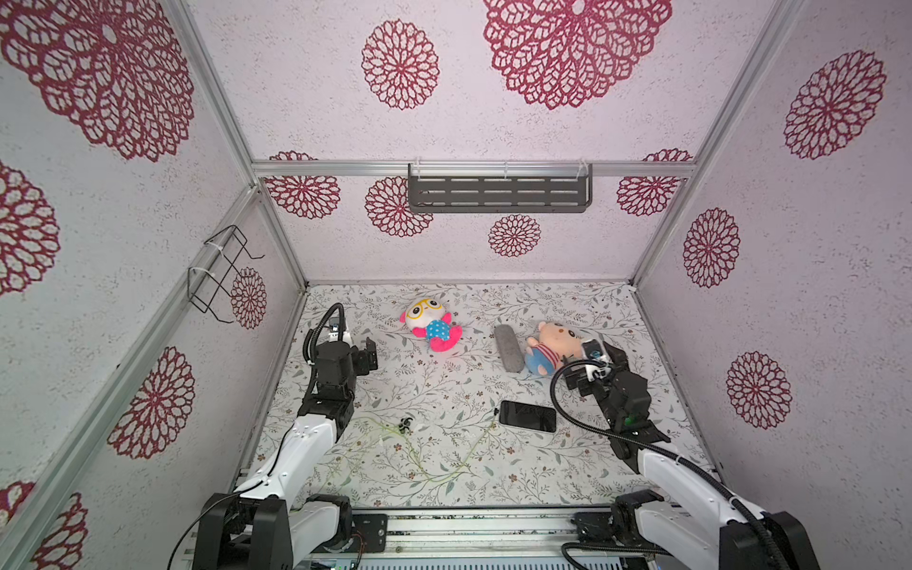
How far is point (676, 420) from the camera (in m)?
0.919
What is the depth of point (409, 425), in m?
0.911
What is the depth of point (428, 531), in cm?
76.7
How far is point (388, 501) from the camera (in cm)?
80.0
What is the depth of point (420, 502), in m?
0.798
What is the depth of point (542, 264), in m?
1.236
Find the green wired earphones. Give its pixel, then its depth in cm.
(404, 426), 89.8 cm
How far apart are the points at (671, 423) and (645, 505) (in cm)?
34.6
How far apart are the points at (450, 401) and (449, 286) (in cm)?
43.4
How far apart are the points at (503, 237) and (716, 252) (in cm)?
57.8
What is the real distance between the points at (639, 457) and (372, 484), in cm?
57.1
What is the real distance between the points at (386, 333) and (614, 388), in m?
0.680
